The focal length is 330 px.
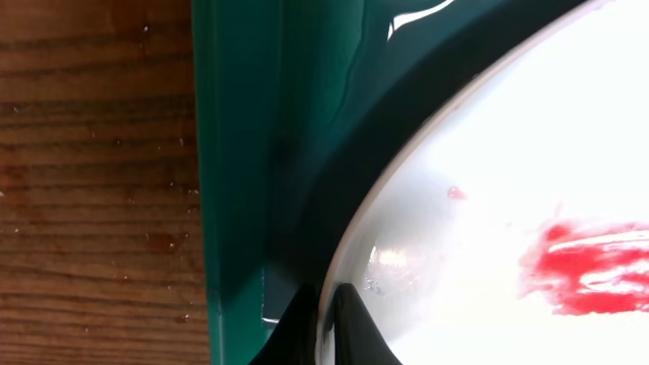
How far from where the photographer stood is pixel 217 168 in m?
0.09

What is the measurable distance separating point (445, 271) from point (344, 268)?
3.1cm

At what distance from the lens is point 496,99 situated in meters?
0.08

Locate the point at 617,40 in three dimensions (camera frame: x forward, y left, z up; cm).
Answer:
(7.7, -6.9, 3.4)

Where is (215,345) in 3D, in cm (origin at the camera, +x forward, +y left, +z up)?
(11.4, 3.9, -5.6)

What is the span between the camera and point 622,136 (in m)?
0.09

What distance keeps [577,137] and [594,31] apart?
0.084 feet

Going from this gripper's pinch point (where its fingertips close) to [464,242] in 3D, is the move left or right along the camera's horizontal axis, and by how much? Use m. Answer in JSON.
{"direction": "right", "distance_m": 0.042}

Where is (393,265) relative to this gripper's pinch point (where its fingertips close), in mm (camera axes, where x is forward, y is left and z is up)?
(2, -21, 10)

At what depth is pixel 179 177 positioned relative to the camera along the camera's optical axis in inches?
3.39

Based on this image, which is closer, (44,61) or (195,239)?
(44,61)

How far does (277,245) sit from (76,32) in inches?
2.74

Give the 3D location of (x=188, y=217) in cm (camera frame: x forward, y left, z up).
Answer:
(9.2, 3.9, -0.9)

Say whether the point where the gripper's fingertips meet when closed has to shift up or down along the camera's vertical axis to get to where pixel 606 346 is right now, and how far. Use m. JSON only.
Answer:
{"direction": "down", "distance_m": 0.024}

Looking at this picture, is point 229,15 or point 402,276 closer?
point 229,15

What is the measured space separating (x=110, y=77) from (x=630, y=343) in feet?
0.59

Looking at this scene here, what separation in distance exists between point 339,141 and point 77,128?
64 mm

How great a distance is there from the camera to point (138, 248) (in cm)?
9.5

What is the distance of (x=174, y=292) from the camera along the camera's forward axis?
0.10 metres

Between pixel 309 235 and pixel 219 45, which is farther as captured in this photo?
pixel 309 235

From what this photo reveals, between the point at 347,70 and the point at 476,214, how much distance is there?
0.177ft

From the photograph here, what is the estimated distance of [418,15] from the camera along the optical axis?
2.91 inches

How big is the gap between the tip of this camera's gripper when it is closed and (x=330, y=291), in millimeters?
3

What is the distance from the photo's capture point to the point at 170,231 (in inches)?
3.67

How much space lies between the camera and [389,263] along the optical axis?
0.10m
